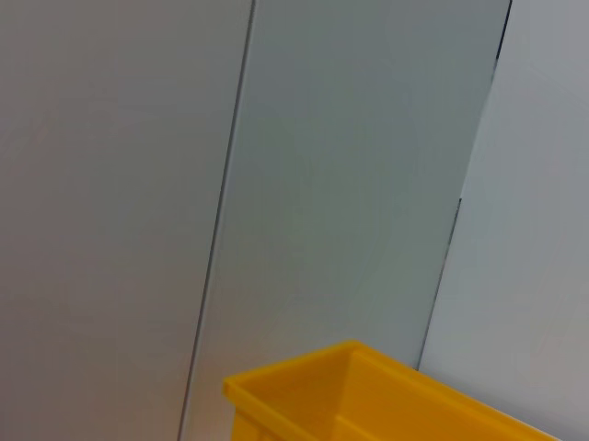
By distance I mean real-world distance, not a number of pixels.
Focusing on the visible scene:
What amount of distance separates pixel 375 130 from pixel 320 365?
209mm

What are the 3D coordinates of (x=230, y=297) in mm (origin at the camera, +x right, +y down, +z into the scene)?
(-41, 53, 398)

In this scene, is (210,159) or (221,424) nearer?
(210,159)

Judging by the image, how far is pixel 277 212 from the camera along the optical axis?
1.356ft

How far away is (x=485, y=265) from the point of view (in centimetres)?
66.7

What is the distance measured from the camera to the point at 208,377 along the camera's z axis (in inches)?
15.87

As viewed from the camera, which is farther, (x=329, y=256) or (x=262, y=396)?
(x=329, y=256)

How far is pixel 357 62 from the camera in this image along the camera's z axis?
1.449ft

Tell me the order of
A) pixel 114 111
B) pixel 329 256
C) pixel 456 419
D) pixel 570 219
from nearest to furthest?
pixel 114 111 < pixel 456 419 < pixel 329 256 < pixel 570 219

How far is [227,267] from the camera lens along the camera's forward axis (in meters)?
0.39

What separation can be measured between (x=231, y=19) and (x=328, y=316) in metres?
0.28

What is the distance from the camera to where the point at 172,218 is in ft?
1.11

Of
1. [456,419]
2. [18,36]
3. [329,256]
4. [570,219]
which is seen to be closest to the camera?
[18,36]

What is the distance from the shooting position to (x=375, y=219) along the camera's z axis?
0.53m

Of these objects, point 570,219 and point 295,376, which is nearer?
point 295,376

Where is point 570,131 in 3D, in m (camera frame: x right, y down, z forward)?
(0.303, -0.098, 0.610)

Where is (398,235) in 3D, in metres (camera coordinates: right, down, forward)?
(0.114, 0.013, 0.579)

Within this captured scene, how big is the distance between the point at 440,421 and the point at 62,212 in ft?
0.90

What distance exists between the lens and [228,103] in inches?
13.71

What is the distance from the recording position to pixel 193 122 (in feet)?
1.09

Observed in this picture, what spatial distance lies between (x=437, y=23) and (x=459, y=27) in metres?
0.05

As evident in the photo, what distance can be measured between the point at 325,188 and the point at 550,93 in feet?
1.07

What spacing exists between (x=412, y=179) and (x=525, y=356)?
10.21 inches
